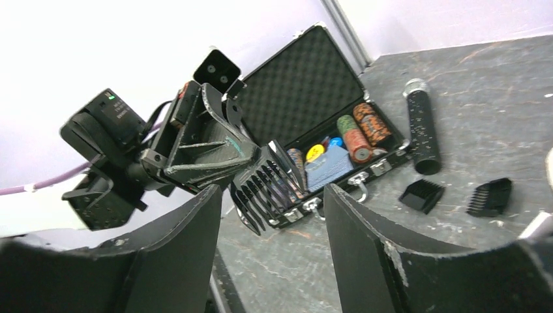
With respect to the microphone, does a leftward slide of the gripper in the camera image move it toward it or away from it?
away from it
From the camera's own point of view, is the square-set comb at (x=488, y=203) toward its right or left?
right
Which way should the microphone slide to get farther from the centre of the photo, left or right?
right
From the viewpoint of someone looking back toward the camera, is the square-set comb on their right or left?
left
